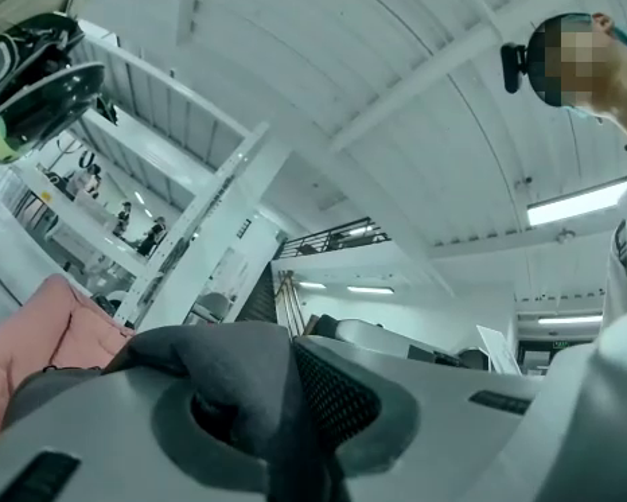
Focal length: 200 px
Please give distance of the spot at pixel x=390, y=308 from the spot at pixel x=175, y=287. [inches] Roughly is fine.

160

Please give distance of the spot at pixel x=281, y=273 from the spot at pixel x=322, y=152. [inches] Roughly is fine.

146

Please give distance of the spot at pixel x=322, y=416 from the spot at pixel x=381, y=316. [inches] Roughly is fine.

180

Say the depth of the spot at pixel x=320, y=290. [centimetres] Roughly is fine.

589

